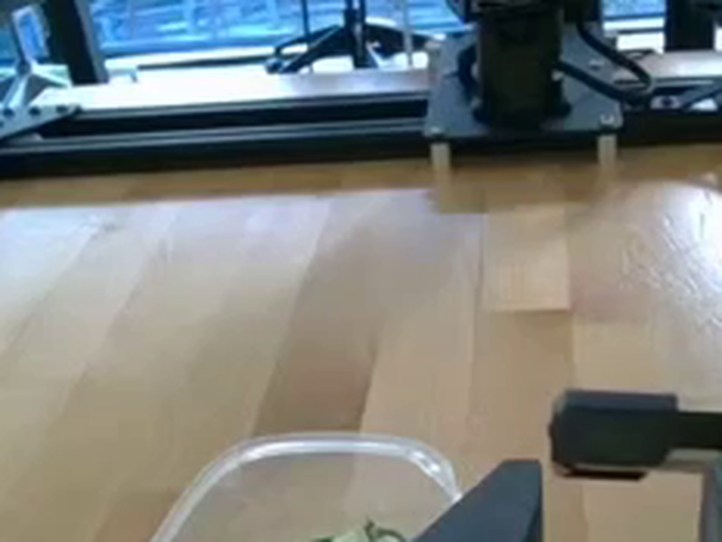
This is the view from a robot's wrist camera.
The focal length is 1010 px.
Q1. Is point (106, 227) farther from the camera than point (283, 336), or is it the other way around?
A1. I think point (106, 227).

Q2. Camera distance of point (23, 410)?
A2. The depth is 487 millimeters.

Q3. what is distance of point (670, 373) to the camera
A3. The camera is 441 millimeters from point (670, 373).

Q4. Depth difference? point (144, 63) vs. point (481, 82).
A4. By about 2559 millimeters.

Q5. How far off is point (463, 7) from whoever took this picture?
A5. The depth is 613 millimeters.

